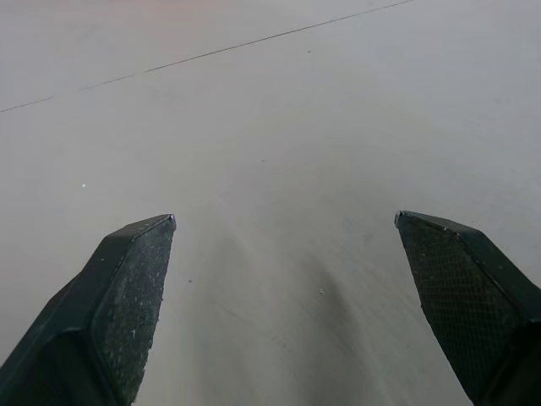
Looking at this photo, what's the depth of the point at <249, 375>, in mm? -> 102mm
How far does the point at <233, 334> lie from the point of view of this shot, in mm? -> 109mm
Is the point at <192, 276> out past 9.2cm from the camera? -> yes
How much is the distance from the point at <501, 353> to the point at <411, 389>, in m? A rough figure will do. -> 0.05m
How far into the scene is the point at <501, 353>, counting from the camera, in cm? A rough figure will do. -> 6cm
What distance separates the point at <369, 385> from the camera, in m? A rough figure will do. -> 0.10m
